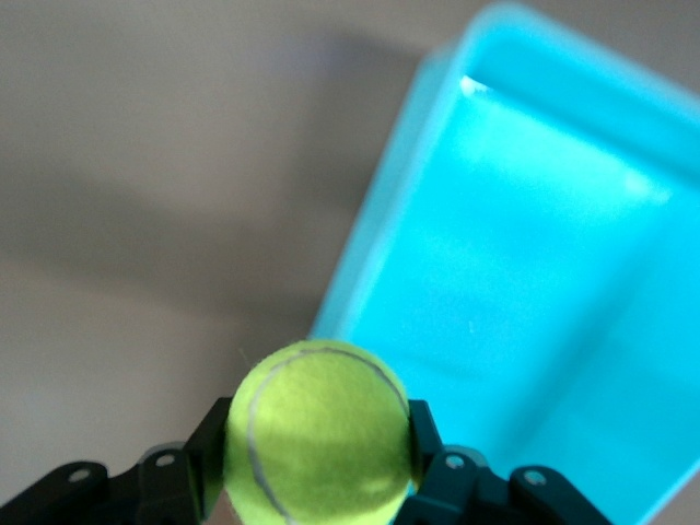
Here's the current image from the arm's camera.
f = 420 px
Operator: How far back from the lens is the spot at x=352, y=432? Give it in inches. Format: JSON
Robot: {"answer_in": 5.3}
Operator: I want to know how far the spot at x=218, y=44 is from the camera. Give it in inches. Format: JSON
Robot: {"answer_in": 8.8}
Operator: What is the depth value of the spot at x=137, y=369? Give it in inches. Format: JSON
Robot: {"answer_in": 12.1}
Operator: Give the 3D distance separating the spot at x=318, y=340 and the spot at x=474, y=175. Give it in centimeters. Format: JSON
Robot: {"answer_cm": 15.6}
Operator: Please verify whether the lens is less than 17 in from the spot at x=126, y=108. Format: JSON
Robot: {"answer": true}
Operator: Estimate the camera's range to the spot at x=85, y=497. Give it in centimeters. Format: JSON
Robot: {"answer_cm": 10.1}
